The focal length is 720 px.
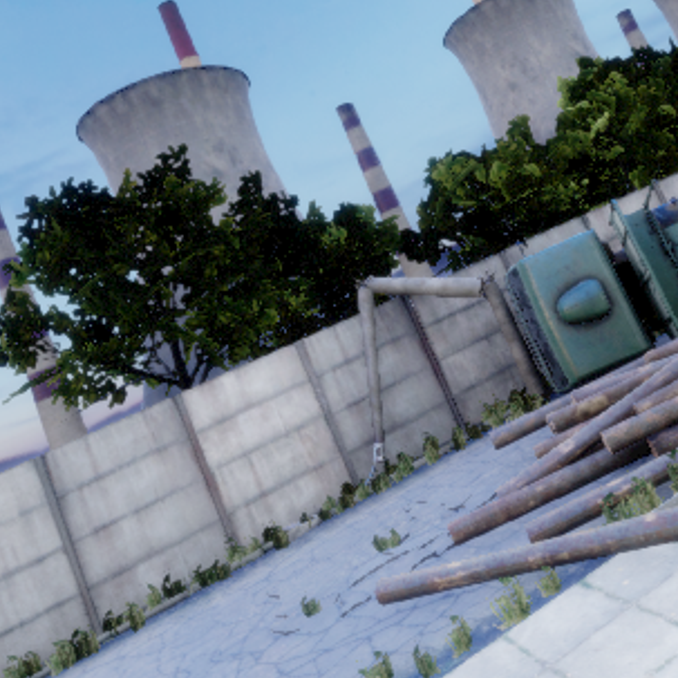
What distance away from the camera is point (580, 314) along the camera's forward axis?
1431 centimetres

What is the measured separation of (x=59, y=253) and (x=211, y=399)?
15.9 ft

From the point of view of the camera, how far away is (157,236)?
18.3 m

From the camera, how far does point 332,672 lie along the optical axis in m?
9.19

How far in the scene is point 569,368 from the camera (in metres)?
14.7

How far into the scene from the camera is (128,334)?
2210cm

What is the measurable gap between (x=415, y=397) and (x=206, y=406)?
490cm

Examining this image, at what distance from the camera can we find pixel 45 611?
16351 mm

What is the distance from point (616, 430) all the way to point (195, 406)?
9.99 meters

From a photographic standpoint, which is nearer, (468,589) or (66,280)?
(468,589)

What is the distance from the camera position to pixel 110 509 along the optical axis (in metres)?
16.8

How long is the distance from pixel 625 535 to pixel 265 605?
6808 millimetres

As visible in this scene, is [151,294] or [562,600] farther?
[151,294]

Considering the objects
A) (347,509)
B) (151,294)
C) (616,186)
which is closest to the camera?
(347,509)

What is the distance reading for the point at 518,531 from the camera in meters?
10.4

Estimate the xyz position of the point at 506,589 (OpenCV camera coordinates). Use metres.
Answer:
(1.99, 2.79, 8.85)

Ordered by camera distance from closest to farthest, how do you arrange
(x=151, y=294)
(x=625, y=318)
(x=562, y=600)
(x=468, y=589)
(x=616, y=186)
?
(x=562, y=600), (x=468, y=589), (x=625, y=318), (x=151, y=294), (x=616, y=186)

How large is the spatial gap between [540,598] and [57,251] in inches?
588

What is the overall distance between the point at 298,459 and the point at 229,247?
219 inches

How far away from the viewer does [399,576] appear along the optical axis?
33.0ft

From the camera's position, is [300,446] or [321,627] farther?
[300,446]

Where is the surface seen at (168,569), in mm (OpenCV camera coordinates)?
(-3267, 4372, 16158)

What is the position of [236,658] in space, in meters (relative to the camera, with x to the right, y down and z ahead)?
(-1.31, 4.22, 11.23)
